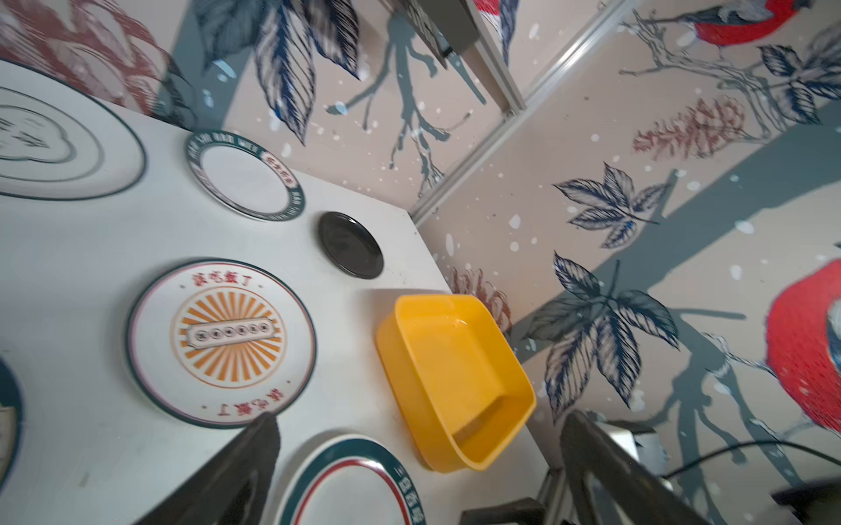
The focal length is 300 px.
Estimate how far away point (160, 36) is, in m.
0.379
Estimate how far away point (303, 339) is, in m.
0.377
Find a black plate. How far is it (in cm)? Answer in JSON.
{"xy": [351, 248], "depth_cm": 57.4}
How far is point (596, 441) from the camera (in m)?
0.076
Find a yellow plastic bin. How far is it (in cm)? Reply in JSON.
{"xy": [457, 376], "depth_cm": 58.3}
